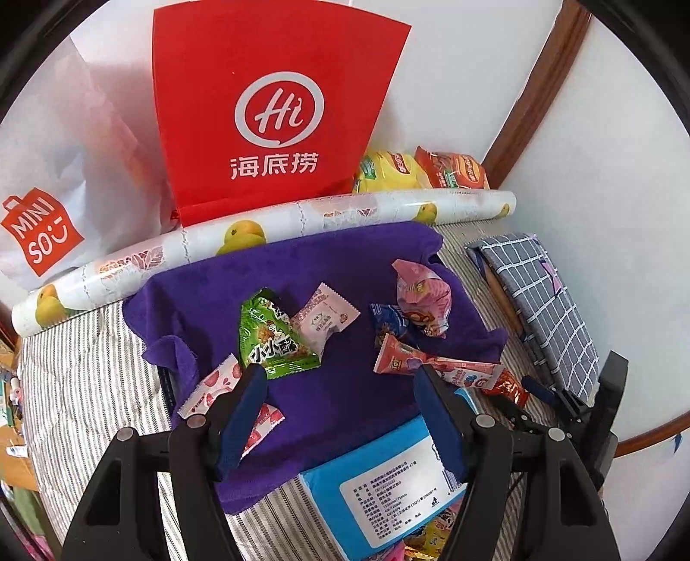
Q1. I want to know how far the red-and-white strawberry packet near (214, 384) is from the camera.
[1] 4 inches
[2] 7 inches
A1. 2

Q2. Find the distance between the red paper bag near (276, 108) and the camera.
[1] 34 inches
[2] 7 inches
[3] 3 inches
[4] 16 inches
A2. 2

Q3. Identify the one closer to the camera: the puffy pink bag near (425, 302) or the blue tissue pack near (388, 492).
[1] the blue tissue pack
[2] the puffy pink bag
A3. 1

Q4. If I drew a straight line from the purple towel near (345, 389) to the red paper bag near (276, 108), how long would it be?
[1] 21 inches
[2] 41 inches
[3] 5 inches
[4] 11 inches
A4. 4

Q5. Which has the lower depth value, the pale pink packet near (326, 317) or the green packet near (274, 341)?
[1] the green packet
[2] the pale pink packet
A5. 1

Q6. If I'm looking through this camera, how far away is the duck-print roll near (259, 233)?
[1] 16 inches
[2] 10 inches
A6. 2

Q7. How much farther away does the spot at (434, 124) sit than the spot at (281, 174)?
[1] 10 inches
[2] 16 inches
[3] 4 inches
[4] 6 inches
A7. 4

Q8. what depth is the purple towel near (345, 389) at
[1] 3 inches
[2] 9 inches
[3] 16 inches
[4] 5 inches
A8. 2

